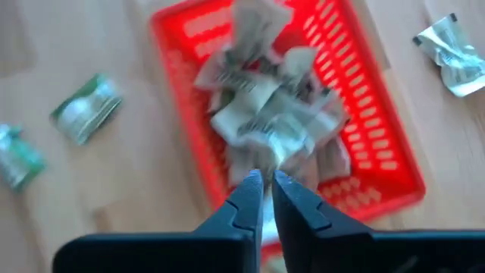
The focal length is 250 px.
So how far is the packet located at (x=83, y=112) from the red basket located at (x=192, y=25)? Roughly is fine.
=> 0.11m.
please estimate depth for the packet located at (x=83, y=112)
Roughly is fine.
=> 0.19m.
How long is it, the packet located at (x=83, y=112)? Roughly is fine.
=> 0.06m.
